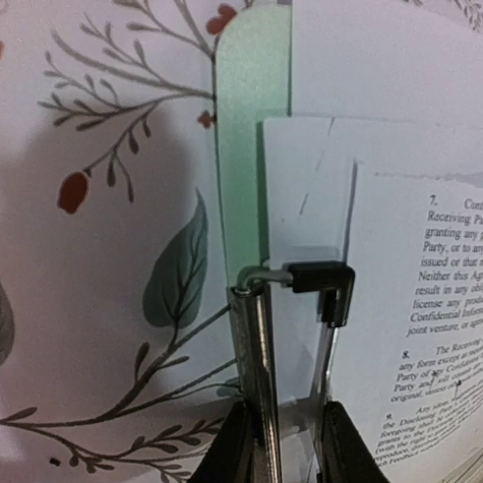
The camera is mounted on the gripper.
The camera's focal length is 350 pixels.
1. What lateral correction lines the TCP up with the pale green folder near (x=252, y=63)? Use a full sentence.
The lateral offset of the pale green folder near (x=252, y=63) from the gripper fingertips is 0.8 cm to the left.
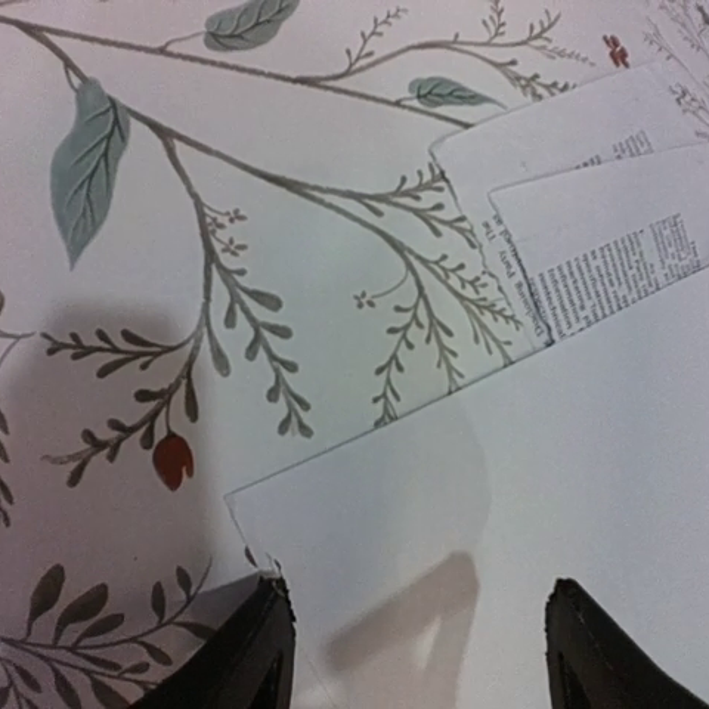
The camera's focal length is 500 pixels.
2. What lateral correction lines the TCP up with the sheet near (x=681, y=466)? Use a full sentence.
The lateral offset of the sheet near (x=681, y=466) from the gripper fingertips is 9.4 cm to the right.
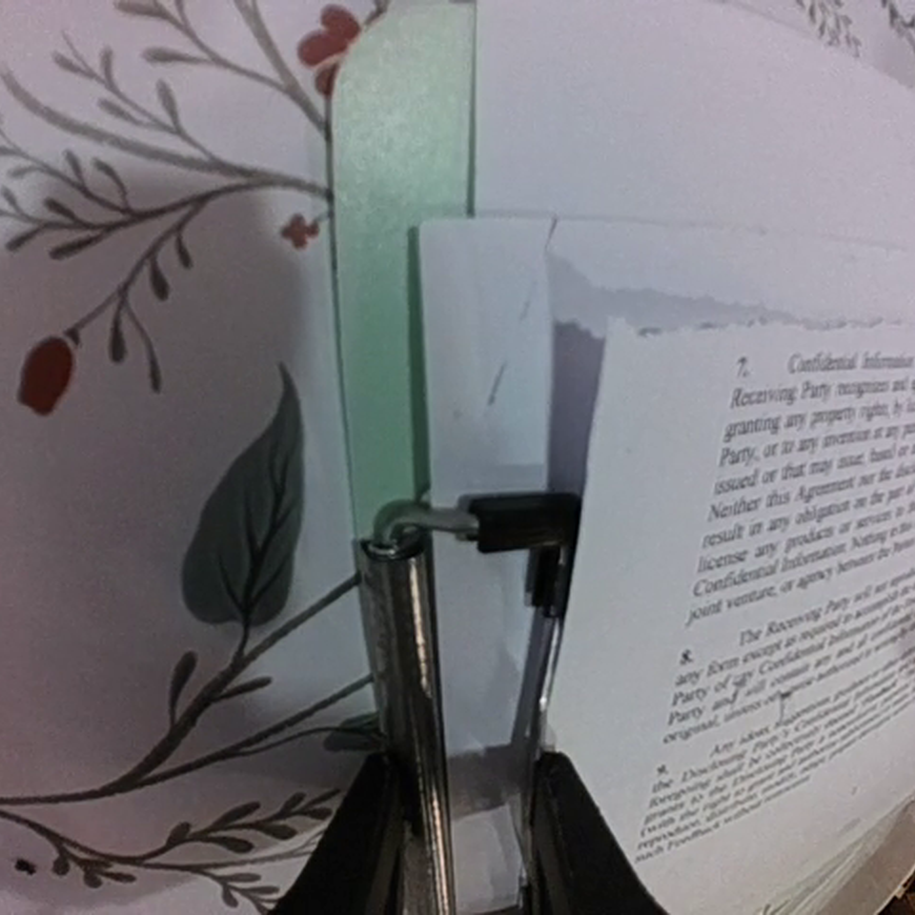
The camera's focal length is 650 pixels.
3. What lateral correction lines the TCP up with the pale green folder? Use a full sentence.
The lateral offset of the pale green folder from the gripper fingertips is 0.8 cm to the left.
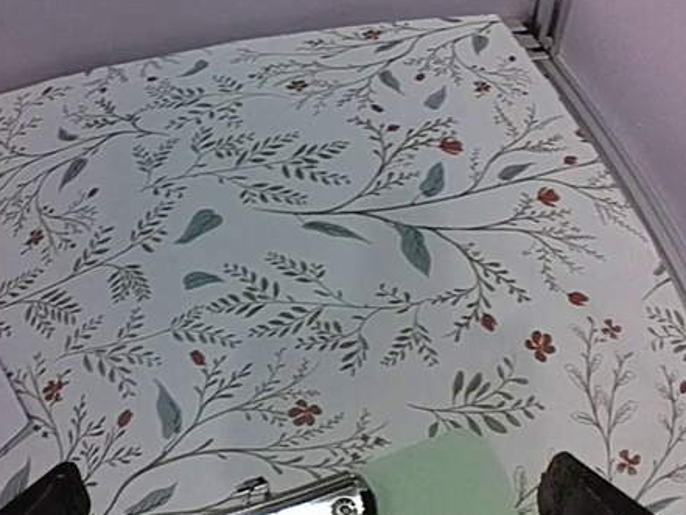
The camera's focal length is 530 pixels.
4. What lateral correction lines the TCP up with the sheet near (x=282, y=257)? Use a full sentence.
The lateral offset of the sheet near (x=282, y=257) from the gripper fingertips is 1.4 cm to the left.
